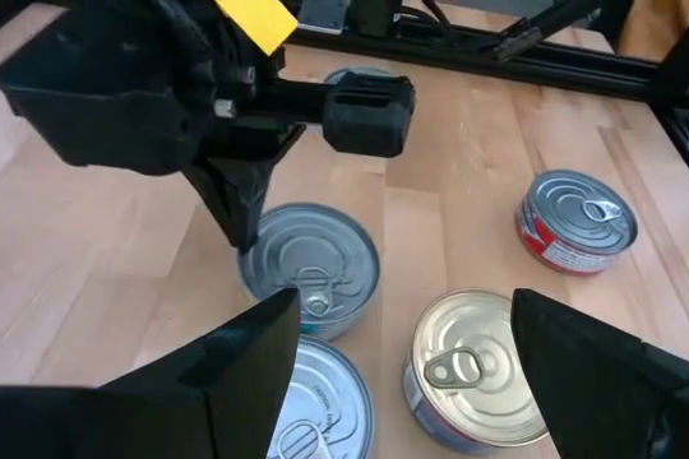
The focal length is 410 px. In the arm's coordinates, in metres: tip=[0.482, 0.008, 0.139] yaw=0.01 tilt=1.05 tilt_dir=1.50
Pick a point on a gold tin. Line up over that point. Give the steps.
Gold tin: at (472, 364)
Where the gripper would land: (360, 427)
Offset right in the picture ~ 0.056 m
Offset up in the picture ~ 0.029 m
Picture right, in the arm's axes = (cos(yaw), sin(yaw)) = (cos(0.01), sin(0.01)) = (1.000, 0.010)
Picture up, in the arm's axes = (-sin(yaw), cos(yaw)) = (-0.010, 1.000)
Move = offset right * picture right + offset up * picture up = 0.056 * (1.000, 0.010) + 0.029 * (-0.010, 1.000) = (0.056, 0.030) m
Goal = tip + move = (0.482, 0.008) + (0.056, 0.030) = (0.538, 0.038) m
Distance to move = sqrt(0.056**2 + 0.030**2) = 0.064 m
Lined up before the move (within 0.02 m)? 0.064 >= 0.02, so no
